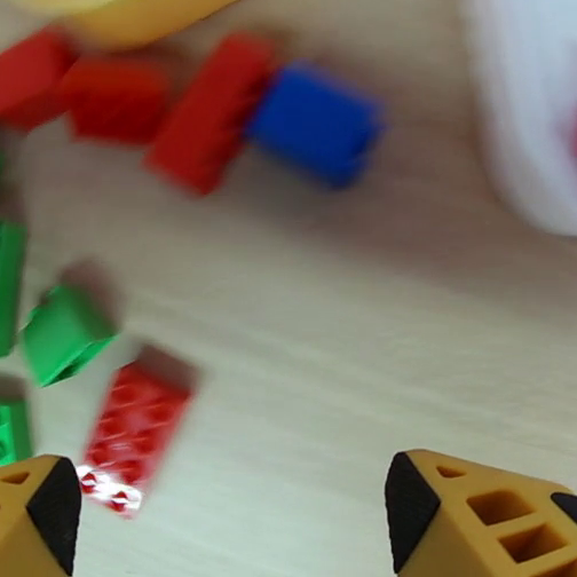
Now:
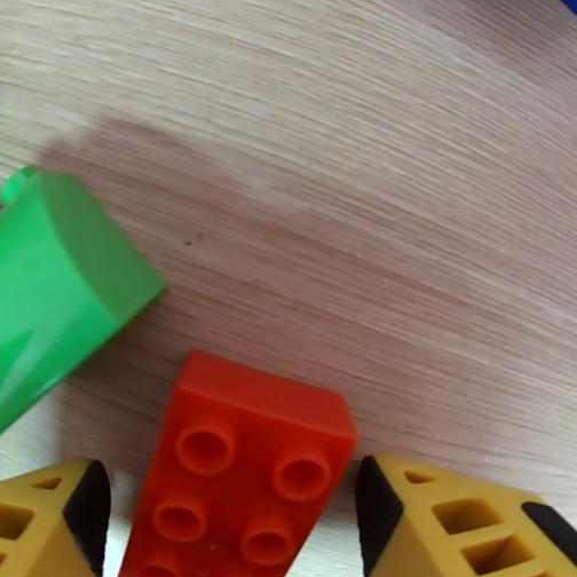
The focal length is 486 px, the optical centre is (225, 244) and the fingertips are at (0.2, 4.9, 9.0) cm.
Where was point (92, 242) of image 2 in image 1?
[83, 315]
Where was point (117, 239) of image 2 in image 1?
[95, 314]
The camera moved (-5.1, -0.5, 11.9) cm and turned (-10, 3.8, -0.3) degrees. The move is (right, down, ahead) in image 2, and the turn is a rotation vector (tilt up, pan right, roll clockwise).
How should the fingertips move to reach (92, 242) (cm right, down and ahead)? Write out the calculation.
In image 1: (83, 315)
Lens distortion: too large to triangulate
Estimated depth ≈ 7.3 cm
Right of the camera = (x − centre x) × depth ÷ focal length = (92 − 225) × 7.3 ÷ 486 = -2.0 cm
Down from the camera = (y − centre y) × depth ÷ focal length = (242 − 244) × 7.3 ÷ 486 = 0.0 cm
From the fingertips = (right, down, depth) − fingertips = (-2.0, 0.0, 7.3) − (0.2, 4.9, 9.0) = (-2.2, -4.9, -1.7) cm
Would closing now pinch that exact spot? no
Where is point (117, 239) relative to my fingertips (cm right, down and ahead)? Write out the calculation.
In image 1: (95, 314)
Lens distortion: too large to triangulate
Estimated depth ≈ 8.3 cm
Right of the camera = (x − centre x) × depth ÷ focal length = (117 − 225) × 8.3 ÷ 486 = -1.8 cm
Down from the camera = (y − centre y) × depth ÷ focal length = (239 − 244) × 8.3 ÷ 486 = -0.1 cm
From the fingertips = (right, down, depth) − fingertips = (-1.8, -0.1, 8.3) − (0.2, 4.9, 9.0) = (-2.0, -5.0, -0.7) cm
Would closing now pinch that exact spot? no
